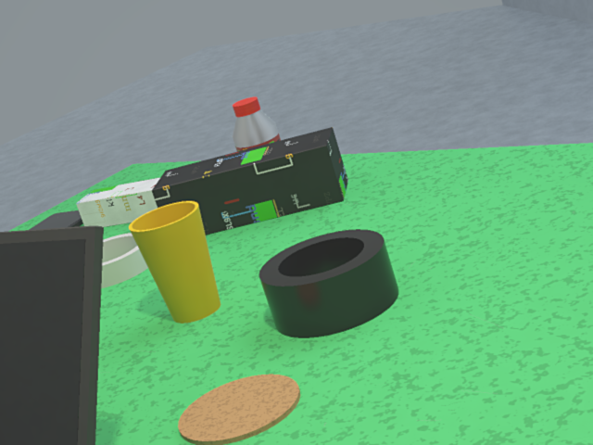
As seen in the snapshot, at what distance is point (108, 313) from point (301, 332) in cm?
27.4

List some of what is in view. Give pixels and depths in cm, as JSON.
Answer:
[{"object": "coaster", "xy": [239, 410], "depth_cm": 91.0}]

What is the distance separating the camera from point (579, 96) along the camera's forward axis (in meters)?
4.104

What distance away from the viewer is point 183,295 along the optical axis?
1107mm

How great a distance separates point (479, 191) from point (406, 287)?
21.4 cm

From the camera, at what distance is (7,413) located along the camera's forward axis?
87.1 cm

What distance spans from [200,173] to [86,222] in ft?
0.772

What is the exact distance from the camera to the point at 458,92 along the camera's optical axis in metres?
4.638

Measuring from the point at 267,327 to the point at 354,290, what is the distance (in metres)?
0.101

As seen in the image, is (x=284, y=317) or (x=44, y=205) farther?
(x=44, y=205)

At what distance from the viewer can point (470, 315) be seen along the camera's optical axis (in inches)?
37.58

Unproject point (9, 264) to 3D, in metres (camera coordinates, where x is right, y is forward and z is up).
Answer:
(-0.207, 0.885, -0.030)

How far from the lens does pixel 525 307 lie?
0.939m

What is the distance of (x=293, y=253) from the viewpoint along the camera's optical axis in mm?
1065

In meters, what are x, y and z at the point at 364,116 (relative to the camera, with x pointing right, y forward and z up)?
(0.262, 4.717, 0.408)

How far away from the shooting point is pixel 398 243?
3.774ft

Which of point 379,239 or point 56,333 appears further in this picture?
point 379,239
